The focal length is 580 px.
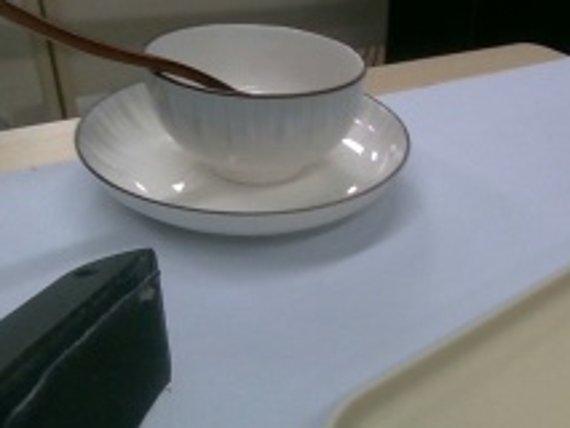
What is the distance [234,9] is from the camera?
1636 millimetres

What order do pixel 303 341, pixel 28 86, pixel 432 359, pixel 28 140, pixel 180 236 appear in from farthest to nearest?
pixel 28 86 → pixel 28 140 → pixel 180 236 → pixel 303 341 → pixel 432 359

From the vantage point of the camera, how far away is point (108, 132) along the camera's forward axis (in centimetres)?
34.9

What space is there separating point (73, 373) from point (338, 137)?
0.256 meters

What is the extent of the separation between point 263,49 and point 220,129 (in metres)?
0.101

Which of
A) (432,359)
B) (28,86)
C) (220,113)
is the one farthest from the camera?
(28,86)

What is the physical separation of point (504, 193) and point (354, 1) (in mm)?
1666

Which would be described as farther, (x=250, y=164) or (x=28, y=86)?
(x=28, y=86)

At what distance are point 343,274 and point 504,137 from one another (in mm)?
209

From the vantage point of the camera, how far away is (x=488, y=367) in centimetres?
22.3

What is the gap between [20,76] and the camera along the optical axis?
1401mm

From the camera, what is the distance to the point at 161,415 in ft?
0.701

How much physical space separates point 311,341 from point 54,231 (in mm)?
143

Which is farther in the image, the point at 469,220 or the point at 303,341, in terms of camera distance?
the point at 469,220

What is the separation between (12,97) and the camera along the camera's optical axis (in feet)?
4.622

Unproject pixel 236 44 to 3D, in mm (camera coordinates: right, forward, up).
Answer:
(-27, 359, 101)

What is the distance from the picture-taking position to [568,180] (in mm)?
364

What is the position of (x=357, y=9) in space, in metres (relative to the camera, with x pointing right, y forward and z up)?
(0.239, 1.897, 0.666)

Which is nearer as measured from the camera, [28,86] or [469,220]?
[469,220]

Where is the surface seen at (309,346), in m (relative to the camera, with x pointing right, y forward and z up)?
(0.010, 0.241, -0.055)

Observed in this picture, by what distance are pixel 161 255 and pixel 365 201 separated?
0.332 ft

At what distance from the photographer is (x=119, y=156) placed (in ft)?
1.123

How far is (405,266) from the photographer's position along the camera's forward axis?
28.5 centimetres
